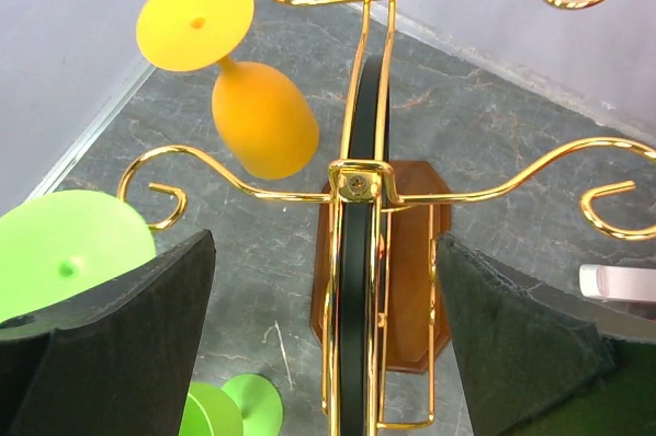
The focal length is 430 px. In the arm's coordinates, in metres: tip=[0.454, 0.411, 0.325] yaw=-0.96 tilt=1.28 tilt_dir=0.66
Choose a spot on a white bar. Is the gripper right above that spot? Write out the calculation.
White bar: at (606, 283)
Spot straight below the gripper: (330, 257)
Offset right in the image ≈ 0.213 m
Offset up in the image ≈ 0.031 m (measured parallel to the ground, though from here the point appears below the landing spot)
Image right, in the arm's axes = (cos(yaw), sin(yaw)) = (cos(-0.96), sin(-0.96)) = (0.574, -0.819)
Image up, in the arm's axes = (-sin(yaw), cos(yaw)) = (0.819, 0.574)
Move = offset right × image right + offset up × image up = 0.213 × (0.574, -0.819) + 0.031 × (0.819, 0.574) = (0.148, -0.157) m
Target = tip + move = (0.454, 0.411) + (0.148, -0.157) = (0.602, 0.254) m
Length of the move = √(0.148² + (-0.157)²) = 0.216 m
Lined up (within 0.02 m)? 0.216 ≥ 0.02, so no
